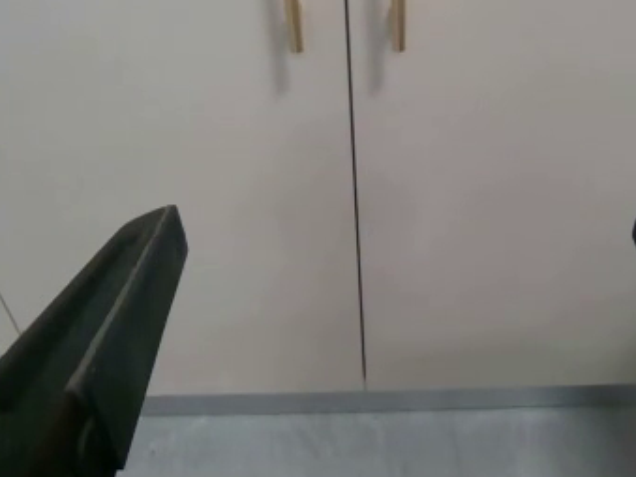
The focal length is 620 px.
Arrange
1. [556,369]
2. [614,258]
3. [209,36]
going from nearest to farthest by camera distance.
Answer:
1. [209,36]
2. [614,258]
3. [556,369]

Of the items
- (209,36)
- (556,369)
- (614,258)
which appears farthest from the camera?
(556,369)

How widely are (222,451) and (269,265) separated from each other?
335 mm

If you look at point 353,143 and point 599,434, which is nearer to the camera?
point 353,143

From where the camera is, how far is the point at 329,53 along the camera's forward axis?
525 mm

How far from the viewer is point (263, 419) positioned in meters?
0.889

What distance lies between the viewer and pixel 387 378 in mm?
773

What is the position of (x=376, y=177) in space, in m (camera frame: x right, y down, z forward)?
(0.059, -0.059, 0.597)

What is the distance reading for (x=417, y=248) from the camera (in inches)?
25.45

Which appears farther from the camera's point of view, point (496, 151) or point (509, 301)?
point (509, 301)

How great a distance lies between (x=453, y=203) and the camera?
610mm

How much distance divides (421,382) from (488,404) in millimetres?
145

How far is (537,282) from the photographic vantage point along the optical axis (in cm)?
66.7

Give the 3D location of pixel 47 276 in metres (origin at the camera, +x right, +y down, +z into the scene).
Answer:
(-0.293, 0.043, 0.686)

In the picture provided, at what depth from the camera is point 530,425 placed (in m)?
0.833

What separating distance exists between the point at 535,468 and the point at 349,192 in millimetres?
472

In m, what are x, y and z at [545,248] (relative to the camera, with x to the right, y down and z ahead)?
(0.247, 0.012, 0.637)

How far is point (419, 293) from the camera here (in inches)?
26.97

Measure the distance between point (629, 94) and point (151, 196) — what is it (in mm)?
465

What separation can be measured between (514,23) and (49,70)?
0.402 m

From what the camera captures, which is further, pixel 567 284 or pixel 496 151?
pixel 567 284

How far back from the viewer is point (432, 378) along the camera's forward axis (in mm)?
770

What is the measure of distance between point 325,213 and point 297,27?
0.199 metres
